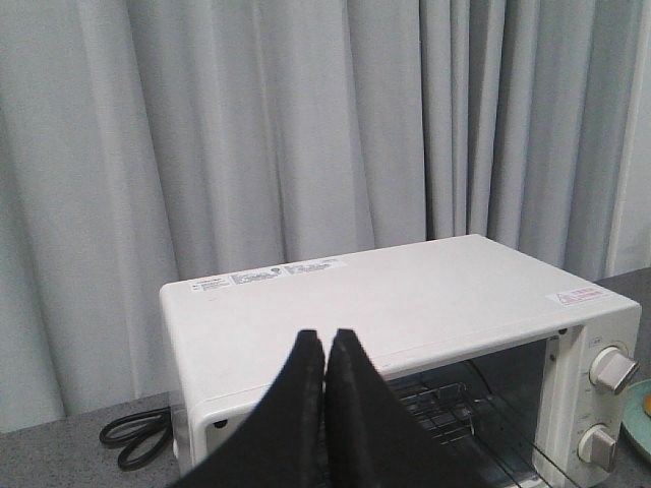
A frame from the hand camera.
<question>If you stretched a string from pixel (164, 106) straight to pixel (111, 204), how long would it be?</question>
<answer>About 13.0 centimeters, straight-line.</answer>
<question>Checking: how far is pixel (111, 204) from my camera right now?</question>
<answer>Looks like 54.8 centimeters.</answer>
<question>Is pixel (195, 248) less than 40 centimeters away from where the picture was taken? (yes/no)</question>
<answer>no</answer>
